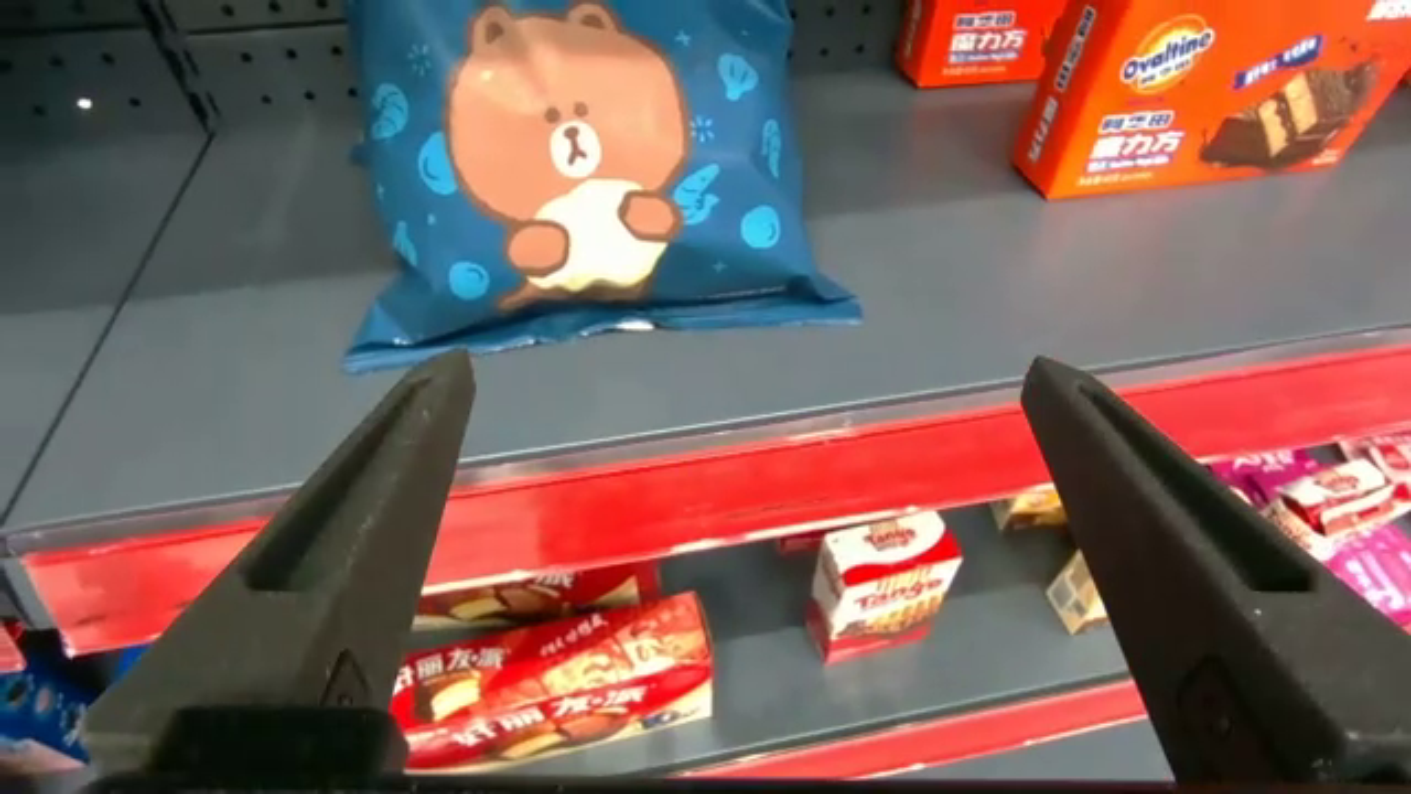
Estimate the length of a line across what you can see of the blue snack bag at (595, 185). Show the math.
True size: about 16.4 cm
Edges: (375, 185), (801, 185)
Apparent size = 801 - 375 = 426 px
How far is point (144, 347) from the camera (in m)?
0.301
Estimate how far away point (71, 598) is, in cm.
24.5
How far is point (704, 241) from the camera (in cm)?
27.7
